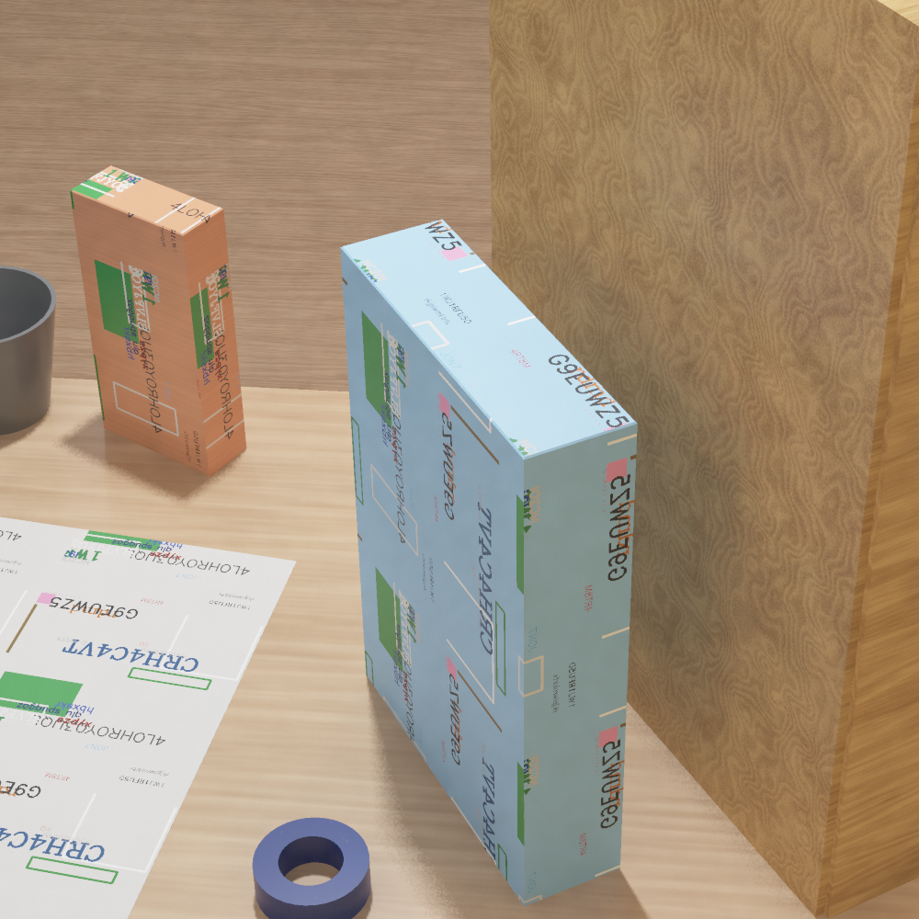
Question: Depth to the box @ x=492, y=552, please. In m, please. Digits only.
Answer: 0.971

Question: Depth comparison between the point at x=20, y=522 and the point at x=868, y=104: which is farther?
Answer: point at x=20, y=522

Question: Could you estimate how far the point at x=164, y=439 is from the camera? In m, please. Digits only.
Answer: 1.356

